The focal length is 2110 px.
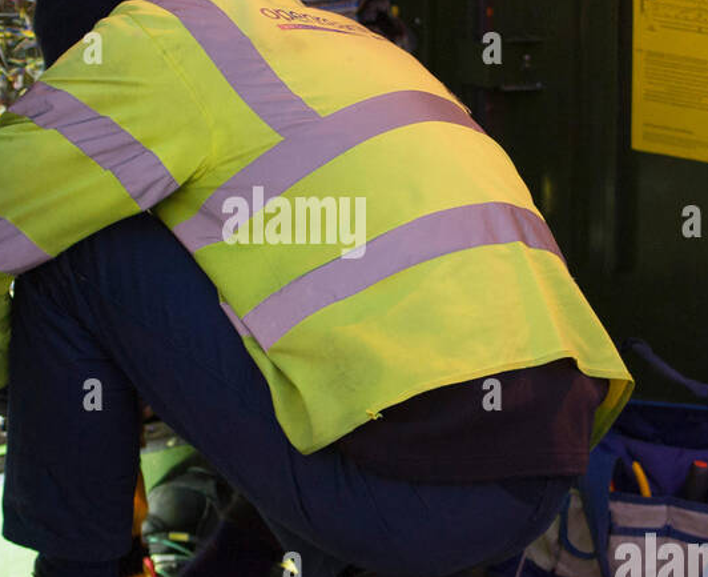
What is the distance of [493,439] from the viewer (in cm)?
391

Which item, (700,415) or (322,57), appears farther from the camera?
(700,415)

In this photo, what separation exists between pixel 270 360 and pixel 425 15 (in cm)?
180

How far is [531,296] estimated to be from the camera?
3898 millimetres

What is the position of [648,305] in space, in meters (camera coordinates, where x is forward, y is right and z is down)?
(5.17, 0.72, 0.04)

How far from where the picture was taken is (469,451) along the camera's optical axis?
3.90 metres

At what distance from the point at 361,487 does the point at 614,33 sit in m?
1.62

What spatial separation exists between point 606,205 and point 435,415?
4.72 feet

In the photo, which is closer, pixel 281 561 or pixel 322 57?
pixel 322 57

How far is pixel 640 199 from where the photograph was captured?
513 centimetres

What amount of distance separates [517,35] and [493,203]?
4.51 ft

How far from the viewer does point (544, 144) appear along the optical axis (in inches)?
206

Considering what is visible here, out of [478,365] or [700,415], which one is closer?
[478,365]

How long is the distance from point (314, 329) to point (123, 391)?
559 mm

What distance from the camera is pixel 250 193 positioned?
3888 mm

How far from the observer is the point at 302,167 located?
3842 mm

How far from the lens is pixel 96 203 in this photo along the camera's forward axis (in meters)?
3.90

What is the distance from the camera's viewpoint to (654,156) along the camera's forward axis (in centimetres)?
510

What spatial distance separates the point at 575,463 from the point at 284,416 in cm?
56

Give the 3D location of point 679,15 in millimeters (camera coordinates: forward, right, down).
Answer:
(5015, 768, -644)

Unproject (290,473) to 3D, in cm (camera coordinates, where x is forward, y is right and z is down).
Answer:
(399, -12, 35)
